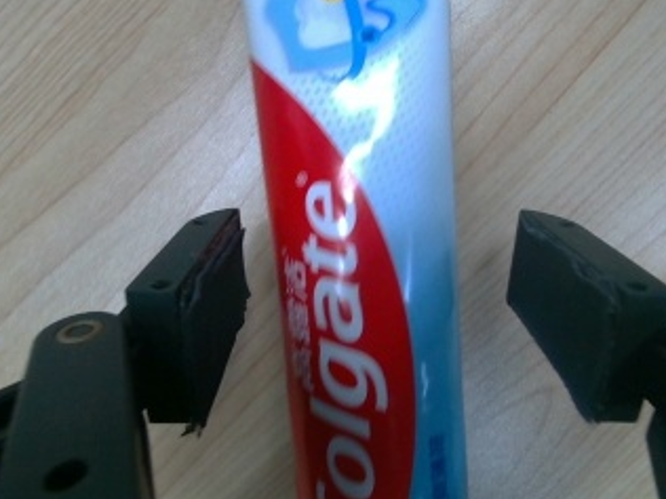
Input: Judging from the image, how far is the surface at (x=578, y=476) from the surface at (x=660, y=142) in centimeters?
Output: Around 9.3 centimeters, point to point.
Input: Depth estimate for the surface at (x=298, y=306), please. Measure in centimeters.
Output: The surface at (x=298, y=306) sits about 9.2 centimeters away.
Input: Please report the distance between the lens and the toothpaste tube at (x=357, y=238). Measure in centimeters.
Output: It's about 8.7 centimeters away.
